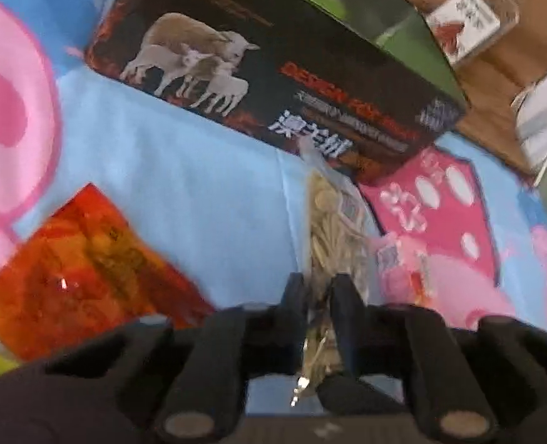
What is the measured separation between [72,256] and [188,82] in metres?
0.101

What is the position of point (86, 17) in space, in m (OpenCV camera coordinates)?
(-0.099, -0.101, 0.208)

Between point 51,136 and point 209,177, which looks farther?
point 209,177

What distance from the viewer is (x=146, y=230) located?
0.181 m

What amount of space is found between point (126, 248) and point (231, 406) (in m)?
0.113

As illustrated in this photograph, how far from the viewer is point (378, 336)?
9.4 centimetres

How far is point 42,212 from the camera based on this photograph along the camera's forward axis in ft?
0.508

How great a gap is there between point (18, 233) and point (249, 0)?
0.127 metres

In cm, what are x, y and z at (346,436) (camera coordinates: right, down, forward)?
(1.0, 3.1, 6.1)

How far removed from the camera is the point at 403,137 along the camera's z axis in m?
0.258

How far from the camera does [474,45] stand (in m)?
0.378

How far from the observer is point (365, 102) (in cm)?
23.1

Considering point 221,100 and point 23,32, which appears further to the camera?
point 221,100

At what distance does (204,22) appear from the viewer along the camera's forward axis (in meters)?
0.183

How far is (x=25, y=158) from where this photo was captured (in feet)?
0.519

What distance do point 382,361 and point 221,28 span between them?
15.2cm

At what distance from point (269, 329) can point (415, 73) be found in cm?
17.0

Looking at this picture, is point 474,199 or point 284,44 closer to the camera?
point 284,44

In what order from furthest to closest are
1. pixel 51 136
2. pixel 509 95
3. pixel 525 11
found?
pixel 509 95, pixel 525 11, pixel 51 136

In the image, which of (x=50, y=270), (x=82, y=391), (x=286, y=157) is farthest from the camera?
(x=286, y=157)

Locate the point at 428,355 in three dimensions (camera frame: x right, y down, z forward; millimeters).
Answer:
(27, 24, 78)

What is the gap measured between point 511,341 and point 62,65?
200mm

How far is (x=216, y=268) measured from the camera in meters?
0.195
